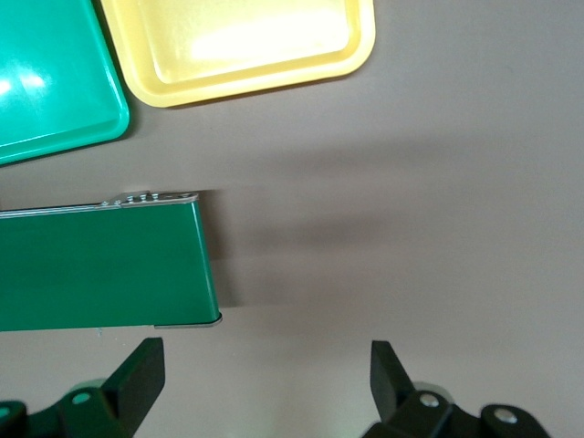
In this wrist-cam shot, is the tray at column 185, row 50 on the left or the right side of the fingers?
Left, I think.
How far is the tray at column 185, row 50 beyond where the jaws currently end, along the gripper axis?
About 251 mm along the axis.
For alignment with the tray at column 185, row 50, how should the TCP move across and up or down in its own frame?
Move the gripper 107 mm left and 220 mm up.
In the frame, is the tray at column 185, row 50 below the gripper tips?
No.
